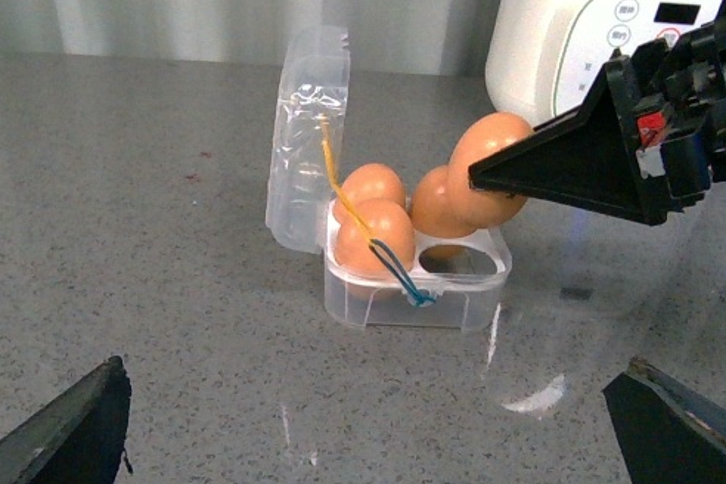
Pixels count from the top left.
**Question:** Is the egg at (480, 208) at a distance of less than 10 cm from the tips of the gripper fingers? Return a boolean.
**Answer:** False

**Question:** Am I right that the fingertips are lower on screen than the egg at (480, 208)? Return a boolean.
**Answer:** True

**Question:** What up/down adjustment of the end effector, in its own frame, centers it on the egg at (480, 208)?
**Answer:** Down by 5.6 cm

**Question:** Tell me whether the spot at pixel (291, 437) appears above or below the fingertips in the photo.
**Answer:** Below

